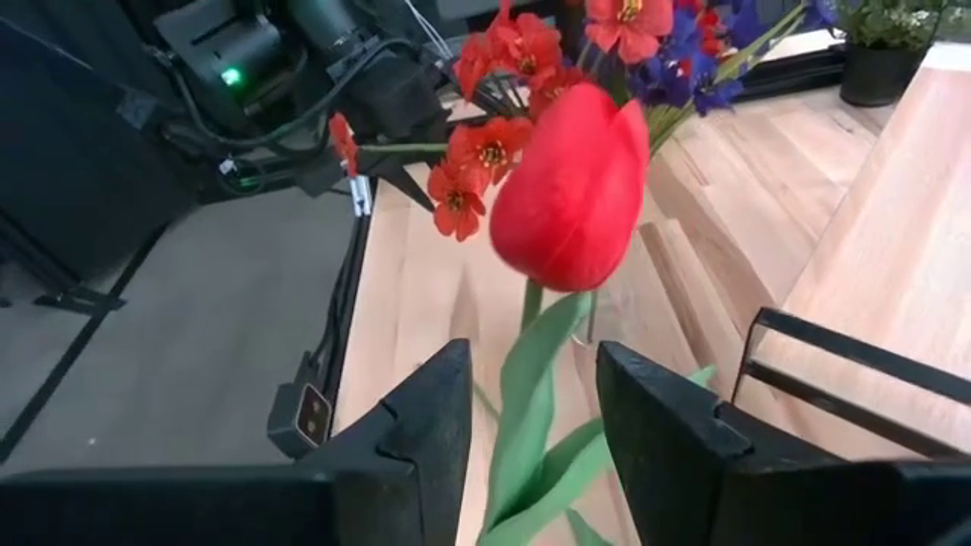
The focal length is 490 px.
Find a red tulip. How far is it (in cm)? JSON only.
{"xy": [571, 194], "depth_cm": 9.7}
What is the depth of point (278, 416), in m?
0.372
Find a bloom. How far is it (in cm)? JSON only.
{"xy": [631, 23], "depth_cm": 20.2}
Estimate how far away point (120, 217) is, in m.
2.089
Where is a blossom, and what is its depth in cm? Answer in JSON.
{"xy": [483, 146], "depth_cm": 19.8}
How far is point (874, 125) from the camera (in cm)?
59.2
